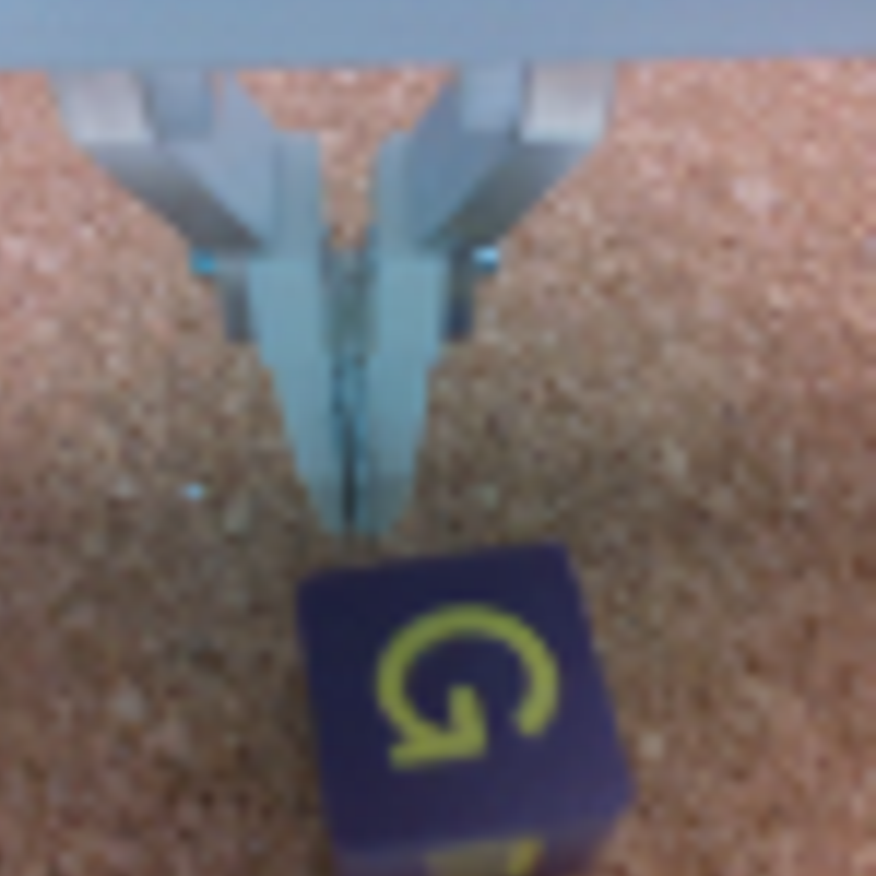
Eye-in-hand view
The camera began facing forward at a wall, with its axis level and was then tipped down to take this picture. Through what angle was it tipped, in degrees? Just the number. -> 59
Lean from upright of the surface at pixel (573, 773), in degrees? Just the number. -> 82
